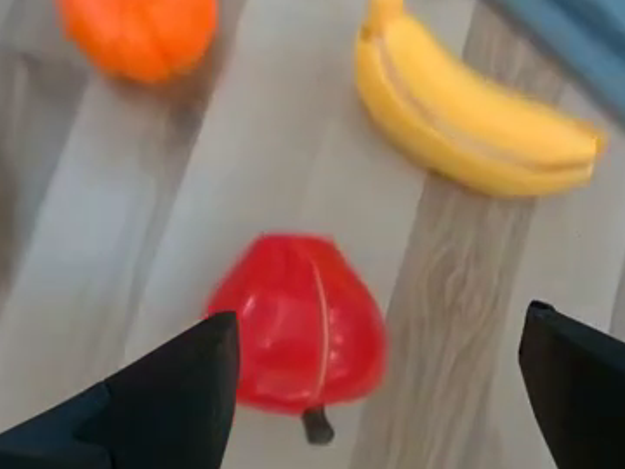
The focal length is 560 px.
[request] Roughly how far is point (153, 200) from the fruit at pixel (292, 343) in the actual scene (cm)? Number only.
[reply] 8.2
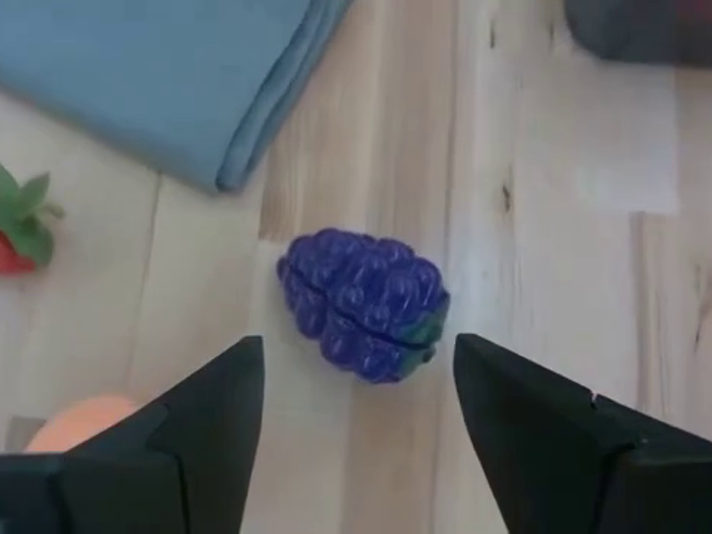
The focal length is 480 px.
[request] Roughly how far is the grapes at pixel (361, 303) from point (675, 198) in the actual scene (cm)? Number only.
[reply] 15.4
